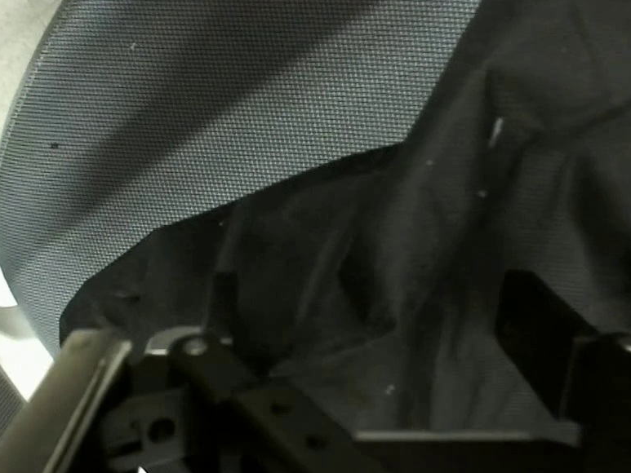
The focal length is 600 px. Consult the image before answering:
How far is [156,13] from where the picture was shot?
31.2 centimetres

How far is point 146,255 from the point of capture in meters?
0.247

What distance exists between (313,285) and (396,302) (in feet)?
0.083

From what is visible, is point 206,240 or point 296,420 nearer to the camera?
point 296,420

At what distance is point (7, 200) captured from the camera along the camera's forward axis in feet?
1.167

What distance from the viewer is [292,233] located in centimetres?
19.3

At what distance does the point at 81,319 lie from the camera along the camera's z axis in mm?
274

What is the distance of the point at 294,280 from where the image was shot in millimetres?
183

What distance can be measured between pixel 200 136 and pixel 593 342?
0.817 feet

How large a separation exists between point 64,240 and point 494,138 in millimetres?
280

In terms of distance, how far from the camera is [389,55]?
30.5cm

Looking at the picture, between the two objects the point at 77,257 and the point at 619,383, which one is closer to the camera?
the point at 619,383

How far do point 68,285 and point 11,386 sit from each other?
0.071m

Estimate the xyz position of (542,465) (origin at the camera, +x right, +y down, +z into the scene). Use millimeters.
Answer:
(33, 34, 91)

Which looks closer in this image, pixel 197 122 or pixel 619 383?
pixel 619 383

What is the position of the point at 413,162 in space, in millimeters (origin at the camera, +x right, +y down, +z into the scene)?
(26, -20, 163)

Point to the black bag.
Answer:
[563,191]

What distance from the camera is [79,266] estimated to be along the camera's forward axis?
357mm
